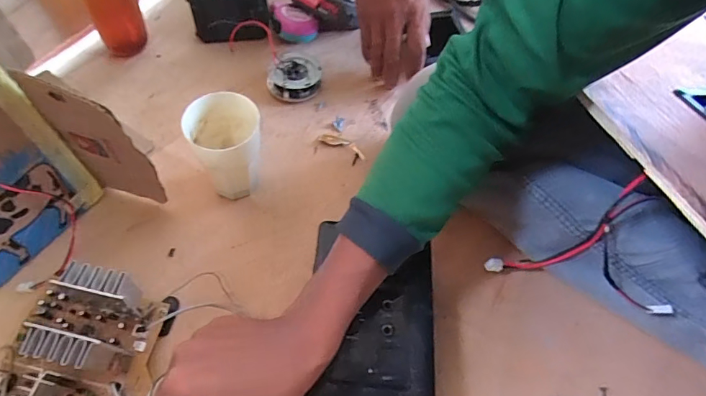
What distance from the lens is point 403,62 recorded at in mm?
554

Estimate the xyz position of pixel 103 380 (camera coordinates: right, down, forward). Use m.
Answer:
(-0.220, 0.161, 0.377)

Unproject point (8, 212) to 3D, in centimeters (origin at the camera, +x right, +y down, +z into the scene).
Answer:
(-32.0, 1.3, 39.2)

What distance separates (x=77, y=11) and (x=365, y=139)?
1.321 feet

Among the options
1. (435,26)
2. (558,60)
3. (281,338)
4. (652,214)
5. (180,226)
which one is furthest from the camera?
(435,26)

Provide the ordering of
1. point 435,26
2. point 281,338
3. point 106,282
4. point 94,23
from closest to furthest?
1. point 281,338
2. point 106,282
3. point 94,23
4. point 435,26

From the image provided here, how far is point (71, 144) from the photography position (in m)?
0.410

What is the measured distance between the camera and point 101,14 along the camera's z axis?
545 mm

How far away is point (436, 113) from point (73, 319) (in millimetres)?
372

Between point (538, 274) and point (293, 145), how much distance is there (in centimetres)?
31.7

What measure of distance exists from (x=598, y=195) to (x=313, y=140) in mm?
313

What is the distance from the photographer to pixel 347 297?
0.318 metres

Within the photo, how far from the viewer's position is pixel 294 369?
304 millimetres

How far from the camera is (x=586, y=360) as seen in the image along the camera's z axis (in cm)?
43.9

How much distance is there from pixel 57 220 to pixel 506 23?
45.5 cm

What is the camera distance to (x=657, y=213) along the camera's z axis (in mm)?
425

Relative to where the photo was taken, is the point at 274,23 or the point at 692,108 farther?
the point at 274,23

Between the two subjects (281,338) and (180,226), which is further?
(180,226)

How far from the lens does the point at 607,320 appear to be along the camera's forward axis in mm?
462

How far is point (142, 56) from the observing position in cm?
60.4

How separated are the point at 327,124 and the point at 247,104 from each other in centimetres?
13.9

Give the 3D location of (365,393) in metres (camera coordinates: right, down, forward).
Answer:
(0.009, 0.160, 0.361)

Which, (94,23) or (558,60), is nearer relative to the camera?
(558,60)
